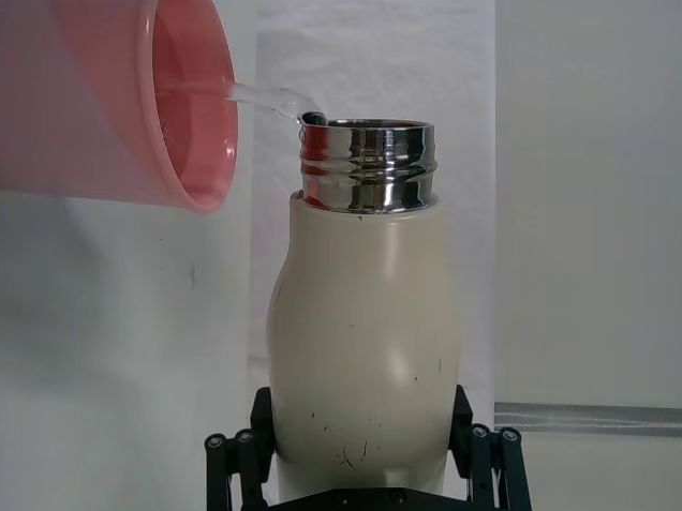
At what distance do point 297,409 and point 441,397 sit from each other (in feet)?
0.16

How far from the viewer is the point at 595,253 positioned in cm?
75.3

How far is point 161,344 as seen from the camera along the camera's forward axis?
0.904ft

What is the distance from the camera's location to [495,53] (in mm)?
558

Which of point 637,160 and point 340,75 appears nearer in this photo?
point 340,75

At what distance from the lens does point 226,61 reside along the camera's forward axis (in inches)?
5.90

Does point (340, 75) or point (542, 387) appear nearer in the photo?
point (340, 75)

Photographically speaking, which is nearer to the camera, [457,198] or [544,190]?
[457,198]

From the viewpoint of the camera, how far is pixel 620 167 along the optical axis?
0.74m

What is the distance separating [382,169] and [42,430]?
17.6cm

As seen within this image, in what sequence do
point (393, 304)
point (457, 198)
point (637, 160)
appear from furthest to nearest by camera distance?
point (637, 160) → point (457, 198) → point (393, 304)

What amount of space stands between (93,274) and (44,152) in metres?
0.11

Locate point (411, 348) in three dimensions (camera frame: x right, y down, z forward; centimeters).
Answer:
(2.2, 2.9, 12.9)

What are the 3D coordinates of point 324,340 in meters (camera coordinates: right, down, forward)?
(-0.005, 0.026, 0.129)

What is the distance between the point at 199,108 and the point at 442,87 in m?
0.47

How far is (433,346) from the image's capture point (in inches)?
5.26

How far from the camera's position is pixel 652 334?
0.75 metres

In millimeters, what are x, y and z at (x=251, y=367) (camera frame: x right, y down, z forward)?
(-105, 132, 492)

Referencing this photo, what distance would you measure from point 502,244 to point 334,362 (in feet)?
2.33

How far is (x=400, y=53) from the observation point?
1.831 ft

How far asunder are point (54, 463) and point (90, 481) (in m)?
0.03

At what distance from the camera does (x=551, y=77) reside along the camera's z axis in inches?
29.56

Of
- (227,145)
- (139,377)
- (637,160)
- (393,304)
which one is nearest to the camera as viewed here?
(393,304)
